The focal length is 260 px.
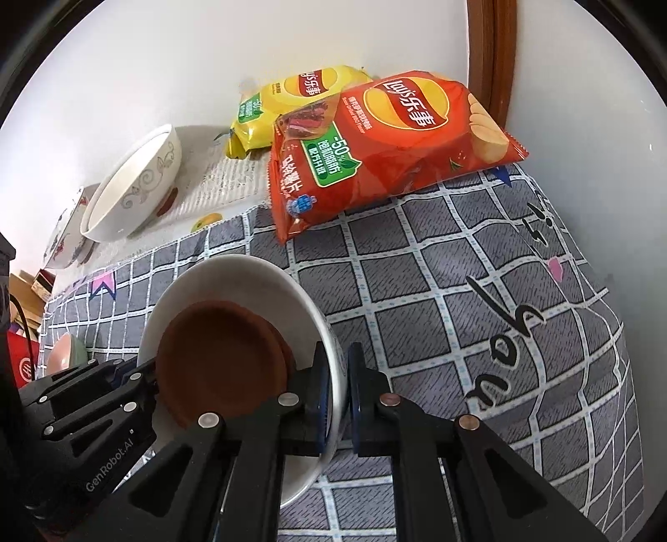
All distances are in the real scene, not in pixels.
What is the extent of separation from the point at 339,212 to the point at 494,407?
0.486 ft

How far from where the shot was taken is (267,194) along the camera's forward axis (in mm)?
221

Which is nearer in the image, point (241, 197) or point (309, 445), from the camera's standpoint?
point (309, 445)

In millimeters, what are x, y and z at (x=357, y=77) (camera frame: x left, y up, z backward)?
(-20, 230, -216)

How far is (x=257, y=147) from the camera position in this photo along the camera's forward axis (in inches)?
9.37

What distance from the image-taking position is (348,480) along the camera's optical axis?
11.5 cm

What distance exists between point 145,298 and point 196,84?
0.30 metres

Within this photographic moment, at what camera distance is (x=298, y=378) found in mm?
92

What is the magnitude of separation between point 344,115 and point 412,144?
0.05 metres

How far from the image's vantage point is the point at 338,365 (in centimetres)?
8.9

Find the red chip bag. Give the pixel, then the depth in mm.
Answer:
[388, 146], 146 mm

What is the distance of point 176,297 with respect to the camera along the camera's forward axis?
4.94 inches

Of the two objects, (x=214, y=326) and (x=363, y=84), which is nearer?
(x=214, y=326)

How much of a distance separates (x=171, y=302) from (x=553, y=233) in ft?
0.89

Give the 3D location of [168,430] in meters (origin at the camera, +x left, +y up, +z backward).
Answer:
(0.092, -0.079, -0.099)

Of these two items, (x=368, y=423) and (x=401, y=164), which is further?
(x=401, y=164)

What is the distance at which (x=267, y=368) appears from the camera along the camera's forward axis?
11.0cm

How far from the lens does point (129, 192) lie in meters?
0.20
